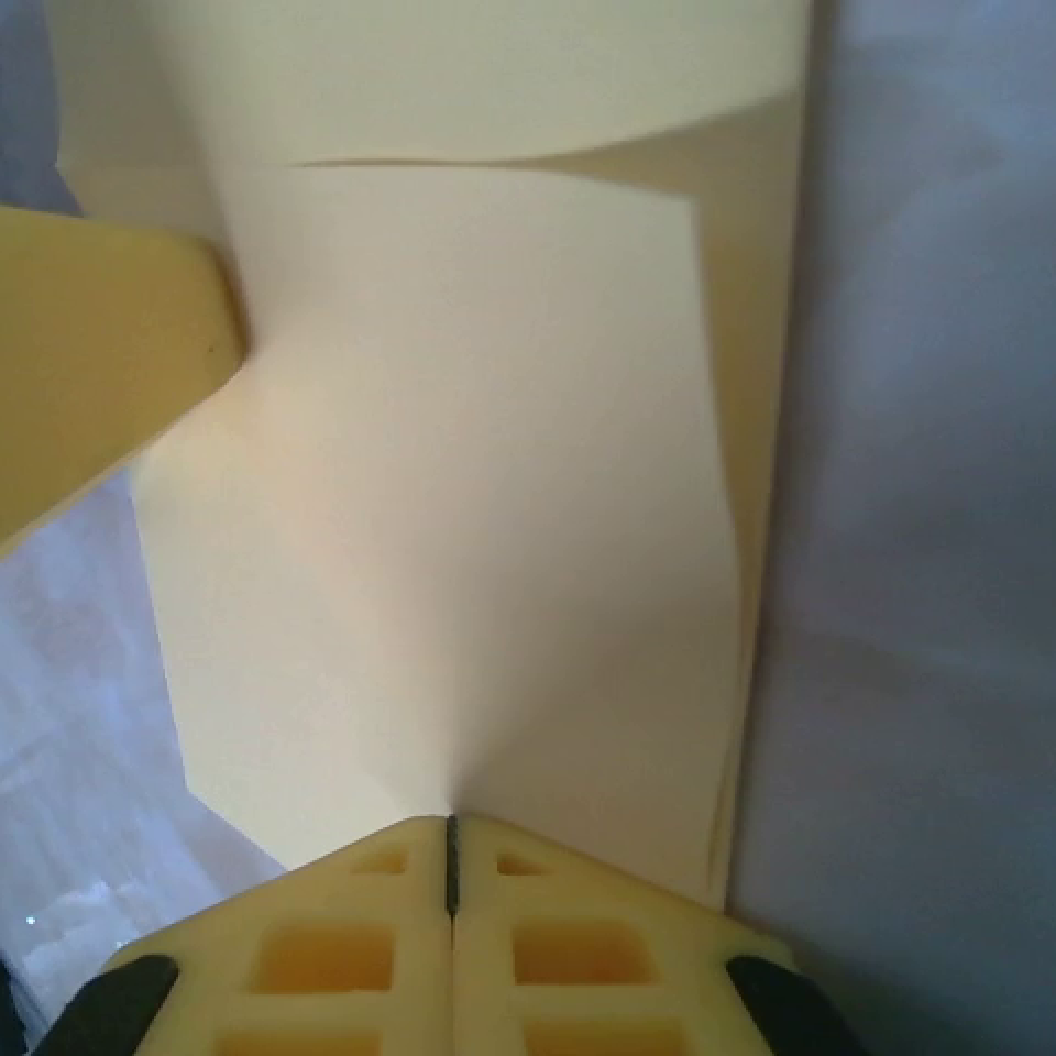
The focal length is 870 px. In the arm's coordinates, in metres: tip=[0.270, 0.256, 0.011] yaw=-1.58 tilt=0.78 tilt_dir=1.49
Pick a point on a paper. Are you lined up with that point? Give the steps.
Paper: at (476, 485)
Spot straight below the gripper: (472, 854)
Error right in the picture ≈ 0.001 m
Error up in the picture ≈ 0.044 m
Picture right, in the arm's axes = (cos(yaw), sin(yaw)) = (cos(-1.58), sin(-1.58)) = (-0.009, -1.000)
Picture up, in the arm's axes = (-sin(yaw), cos(yaw)) = (1.000, -0.009)
Move = error right × picture right + error up × picture up = 0.001 × (-0.009, -1.000) + 0.044 × (1.000, -0.009) = (0.044, -0.001) m
Target = tip + move = (0.270, 0.256) + (0.044, -0.001) = (0.314, 0.255) m
Distance to move = √(0.044² + (-0.001)²) = 0.044 m
Lined up (within 0.02 m)? 0.044 ≥ 0.02, so no
